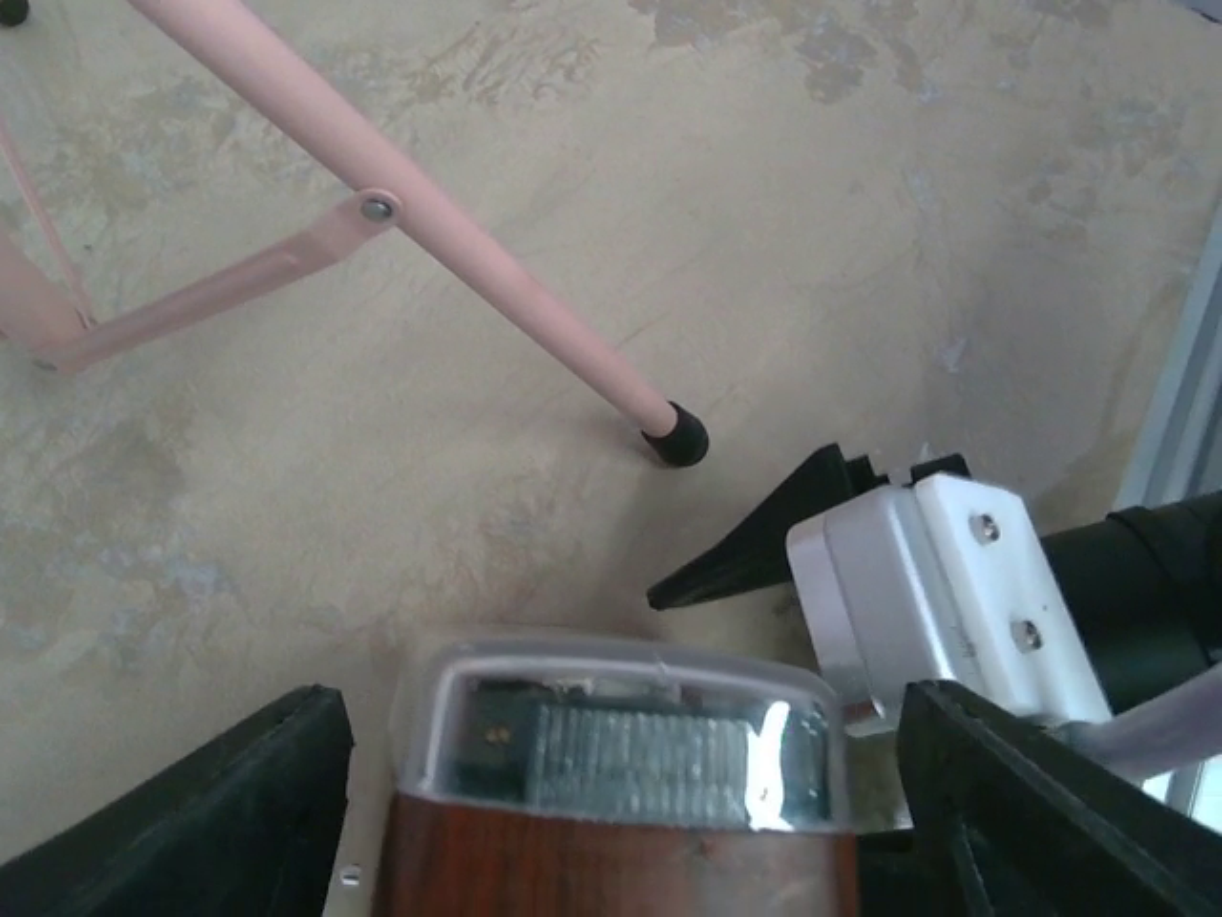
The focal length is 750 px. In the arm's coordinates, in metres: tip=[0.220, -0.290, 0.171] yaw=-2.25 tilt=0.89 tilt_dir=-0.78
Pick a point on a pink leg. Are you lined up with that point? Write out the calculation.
Pink leg: at (222, 33)
Going straight down, the gripper lands at: (566, 776)
Offset right in the picture ≈ -0.071 m
Offset up in the picture ≈ 0.114 m
Picture right, in the arm's axes = (cos(yaw), sin(yaw)) = (cos(-2.25), sin(-2.25)) = (-0.628, -0.778)
Picture up, in the arm's axes = (-sin(yaw), cos(yaw)) = (0.778, -0.628)
Move = offset right × picture right + offset up × picture up = -0.071 × (-0.628, -0.778) + 0.114 × (0.778, -0.628) = (0.133, -0.016) m
New position = tip + move = (0.220, -0.290) + (0.133, -0.016) = (0.353, -0.306) m
Length of the move = √(0.133² + (-0.016)²) = 0.134 m
Lined up (within 0.02 m)? 0.134 ≥ 0.02, so no
